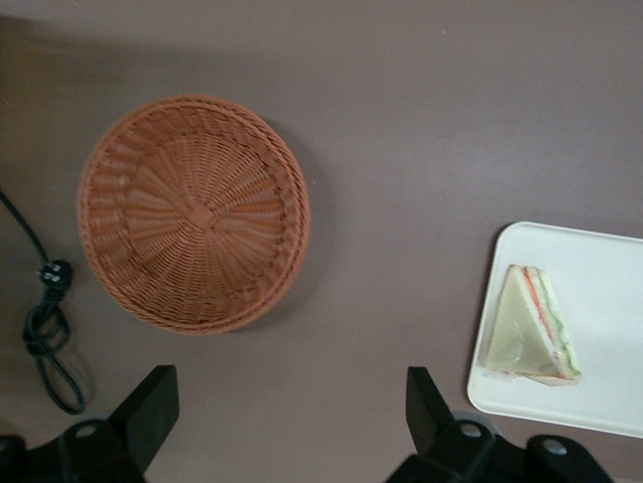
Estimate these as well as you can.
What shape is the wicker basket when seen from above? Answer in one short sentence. The basket is round.
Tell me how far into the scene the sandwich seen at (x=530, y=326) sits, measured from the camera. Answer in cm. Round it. about 52 centimeters
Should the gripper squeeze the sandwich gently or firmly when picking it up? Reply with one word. Gently
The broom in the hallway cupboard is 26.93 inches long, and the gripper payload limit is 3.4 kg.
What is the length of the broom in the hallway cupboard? 26.93 inches
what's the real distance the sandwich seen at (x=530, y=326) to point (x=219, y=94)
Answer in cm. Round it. about 52 centimeters
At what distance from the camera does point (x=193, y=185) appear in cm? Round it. about 51 centimeters
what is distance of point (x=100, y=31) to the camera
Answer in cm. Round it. about 51 centimeters
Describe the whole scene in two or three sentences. A woven reddish-brown basket sits on a plain greyish-brown surface, with a bundled black cable to its left. On the right, a white tray holds a wedge of sandwich on white bread. Two black gripper fingers reach in from the bottom edge.
